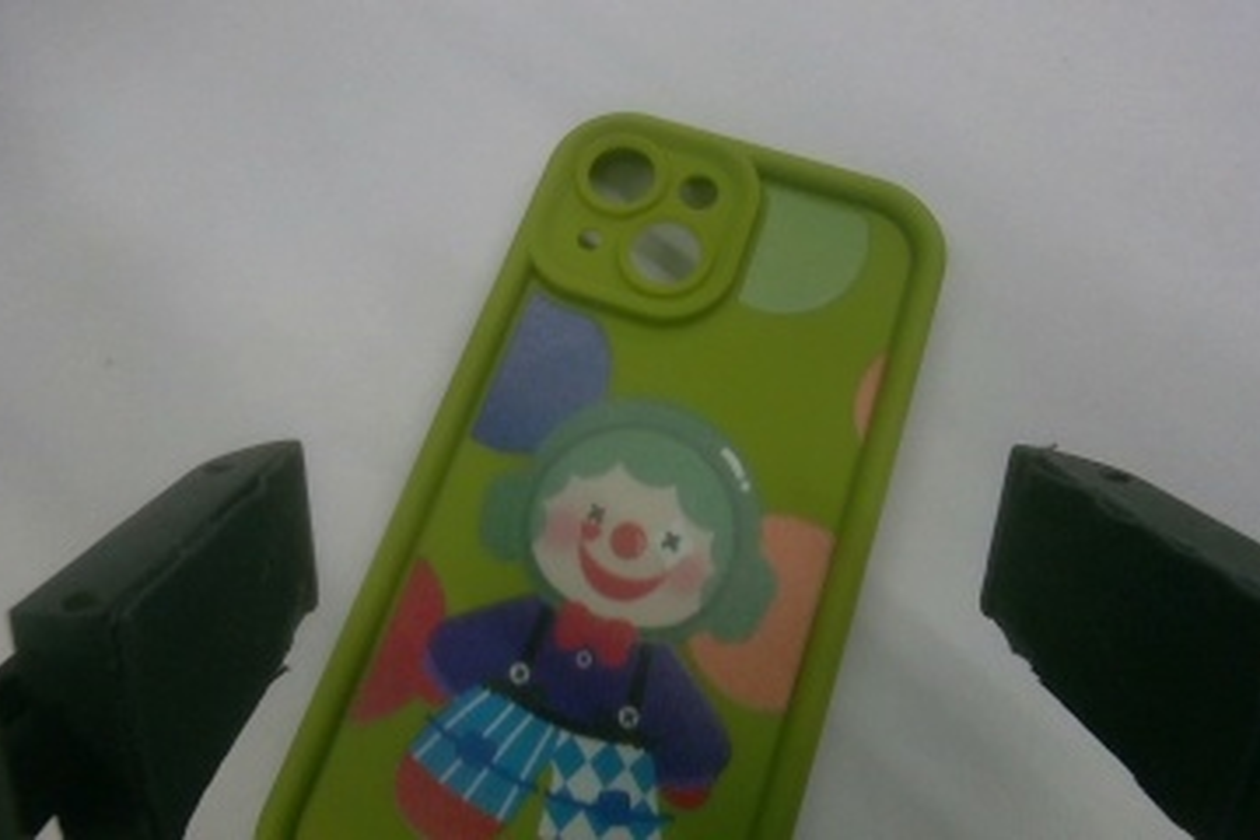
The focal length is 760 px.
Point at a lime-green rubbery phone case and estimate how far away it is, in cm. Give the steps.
Position in the image: (579, 677)
Edge pixels: (418, 465), (856, 587)
Apparent size = sqrt((856 - 418)^2 + (587 - 465)^2) = 455 px
Physical size ≈ 7.8 cm
Depth = focal length * physical size / apparent size = 760 * 7.8 / 455 = 13.0 cm
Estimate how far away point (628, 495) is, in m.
0.13
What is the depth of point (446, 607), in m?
0.13
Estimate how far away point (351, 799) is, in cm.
12.2
